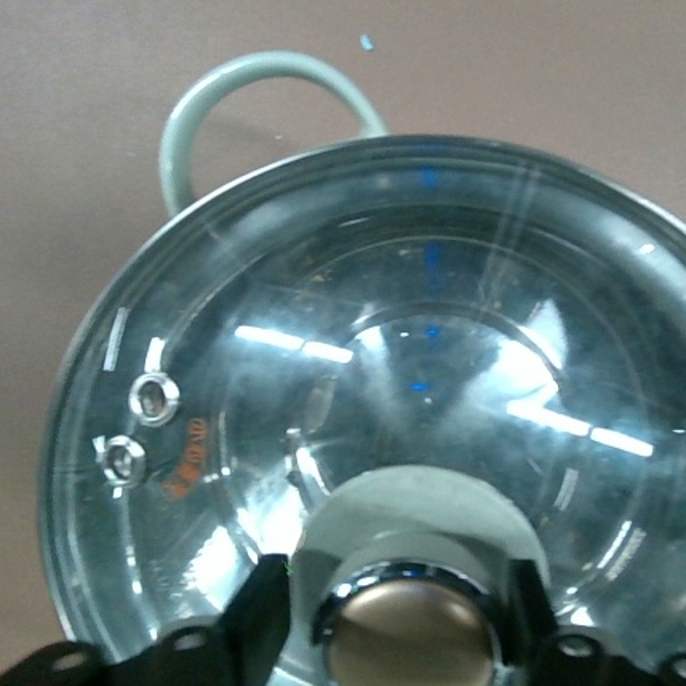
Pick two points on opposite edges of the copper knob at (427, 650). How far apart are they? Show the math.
True size: about 3.7 cm
Edges: (328, 663), (493, 642)
Size in pixels = sqrt((493 - 328)^2 + (663 - 642)^2) = 166 px
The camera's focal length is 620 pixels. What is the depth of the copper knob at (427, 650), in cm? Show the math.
Distance from the camera = focal length * true size / size in pixels = 620 * 3.7 / 166 = 13.8 cm
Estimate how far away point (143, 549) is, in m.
0.205
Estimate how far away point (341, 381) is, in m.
0.219
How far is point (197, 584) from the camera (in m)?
0.213
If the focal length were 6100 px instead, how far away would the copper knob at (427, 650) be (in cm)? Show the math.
Distance from the camera = focal length * true size / size in pixels = 6100 * 3.7 / 166 = 136.0 cm
